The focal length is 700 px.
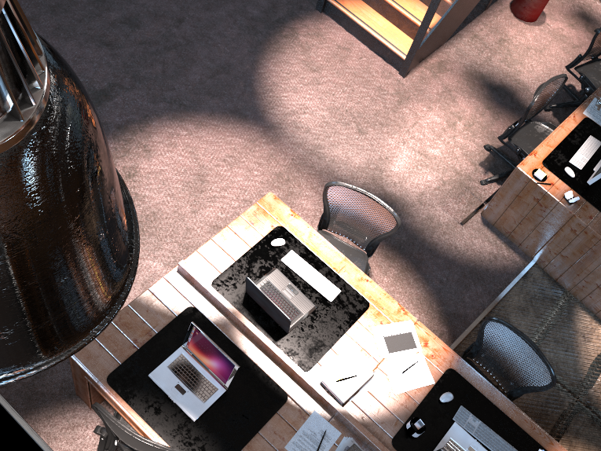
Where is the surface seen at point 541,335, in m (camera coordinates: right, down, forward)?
(1.99, 0.91, 5.68)

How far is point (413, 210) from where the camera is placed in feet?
20.0

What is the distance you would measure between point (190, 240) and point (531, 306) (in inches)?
113

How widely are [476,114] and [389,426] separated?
12.2 feet

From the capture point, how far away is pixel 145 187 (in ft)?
18.5

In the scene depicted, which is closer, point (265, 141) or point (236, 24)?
point (265, 141)

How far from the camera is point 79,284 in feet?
2.87

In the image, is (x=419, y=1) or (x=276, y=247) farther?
(x=419, y=1)

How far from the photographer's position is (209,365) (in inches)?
162

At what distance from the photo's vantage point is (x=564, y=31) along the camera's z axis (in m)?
7.89

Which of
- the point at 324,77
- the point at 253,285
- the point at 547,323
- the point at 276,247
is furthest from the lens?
the point at 324,77

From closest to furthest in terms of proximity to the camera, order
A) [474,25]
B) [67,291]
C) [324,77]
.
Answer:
[67,291] → [324,77] → [474,25]

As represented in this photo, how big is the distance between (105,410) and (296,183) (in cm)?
283

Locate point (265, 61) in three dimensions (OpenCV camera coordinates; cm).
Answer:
(-34, -156, 665)

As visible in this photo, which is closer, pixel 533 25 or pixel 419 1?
pixel 419 1

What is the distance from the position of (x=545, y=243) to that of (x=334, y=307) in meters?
2.28

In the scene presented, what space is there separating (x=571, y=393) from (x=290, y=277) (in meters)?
2.56

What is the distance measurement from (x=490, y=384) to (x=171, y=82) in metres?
3.78

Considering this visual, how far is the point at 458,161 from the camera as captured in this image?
649 centimetres

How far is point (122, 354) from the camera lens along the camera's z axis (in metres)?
4.16

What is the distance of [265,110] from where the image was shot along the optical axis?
634 centimetres

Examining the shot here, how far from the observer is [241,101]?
20.8 ft

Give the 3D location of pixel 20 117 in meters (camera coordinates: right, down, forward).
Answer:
(-0.28, -0.11, 0.70)
